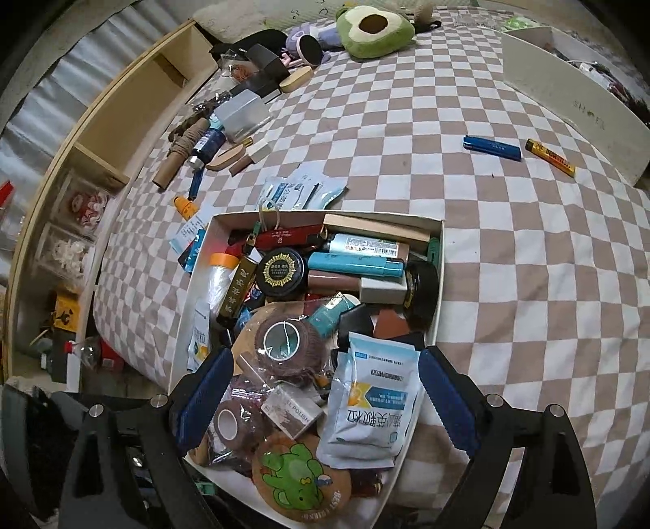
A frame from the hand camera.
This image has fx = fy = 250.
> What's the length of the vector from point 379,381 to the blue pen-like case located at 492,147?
0.301 m
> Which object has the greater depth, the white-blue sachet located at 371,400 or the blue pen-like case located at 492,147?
the blue pen-like case
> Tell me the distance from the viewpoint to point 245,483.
0.207 m
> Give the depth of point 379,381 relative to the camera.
0.165 m
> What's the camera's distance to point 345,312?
0.191 m
